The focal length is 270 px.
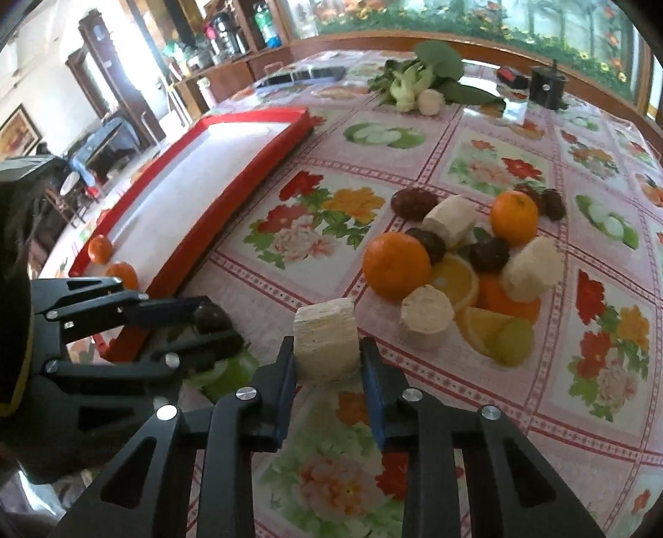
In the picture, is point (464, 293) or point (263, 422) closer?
point (263, 422)

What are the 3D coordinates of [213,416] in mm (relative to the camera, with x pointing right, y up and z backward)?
(-35, -43, -63)

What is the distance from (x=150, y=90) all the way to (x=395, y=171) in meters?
4.80

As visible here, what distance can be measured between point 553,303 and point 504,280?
0.135 feet

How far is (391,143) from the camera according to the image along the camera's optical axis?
0.740ft

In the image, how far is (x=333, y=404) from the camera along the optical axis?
0.394 feet

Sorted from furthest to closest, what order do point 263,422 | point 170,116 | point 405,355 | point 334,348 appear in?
point 170,116 → point 405,355 → point 334,348 → point 263,422

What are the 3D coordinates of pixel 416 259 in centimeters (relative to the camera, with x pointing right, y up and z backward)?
(4.1, 0.4, -12.3)

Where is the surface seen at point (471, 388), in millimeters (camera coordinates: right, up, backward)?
(70, -59, -109)

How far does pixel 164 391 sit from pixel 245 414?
0.159 feet

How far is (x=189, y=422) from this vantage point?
0.06 metres

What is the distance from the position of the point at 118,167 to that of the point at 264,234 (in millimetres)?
4361

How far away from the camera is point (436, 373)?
0.387 feet

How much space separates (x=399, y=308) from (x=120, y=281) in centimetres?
17.5

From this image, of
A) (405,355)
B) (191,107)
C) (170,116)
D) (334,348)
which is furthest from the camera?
(170,116)

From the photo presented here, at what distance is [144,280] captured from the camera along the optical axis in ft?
0.64

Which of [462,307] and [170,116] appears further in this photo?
[170,116]

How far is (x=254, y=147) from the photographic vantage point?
0.900 feet

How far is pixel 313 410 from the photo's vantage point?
12.0 cm

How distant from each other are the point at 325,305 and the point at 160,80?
94.64 inches

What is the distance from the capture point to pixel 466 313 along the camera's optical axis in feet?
0.43

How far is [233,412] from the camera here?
0.07 meters

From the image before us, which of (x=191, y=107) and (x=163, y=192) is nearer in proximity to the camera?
(x=163, y=192)
